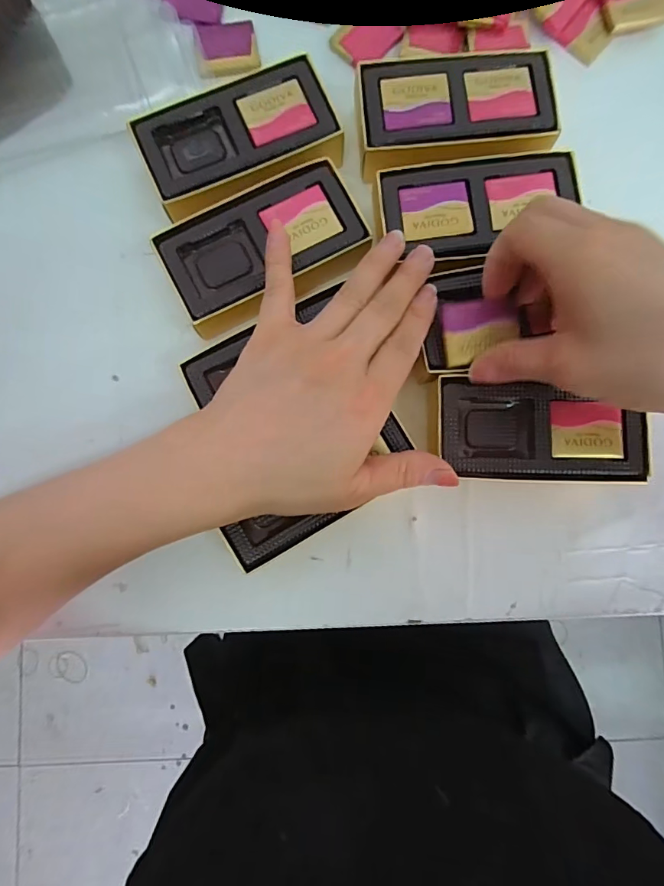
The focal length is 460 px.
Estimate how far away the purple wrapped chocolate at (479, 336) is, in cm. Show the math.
Opposite edges: (442, 333), (520, 333)
True span ≈ 4.1 cm
Span in the image = 520 - 442 = 78 px
Distance from the camera = focal length × true span / span in the image = 460 × 4.1 / 78 = 24.2 cm
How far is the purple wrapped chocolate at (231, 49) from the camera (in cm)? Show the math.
Opposite edges: (196, 49), (258, 49)
True span ≈ 4.0 cm
Span in the image = 258 - 196 = 62 px
Distance from the camera = focal length × true span / span in the image = 460 × 4.0 / 62 = 29.7 cm
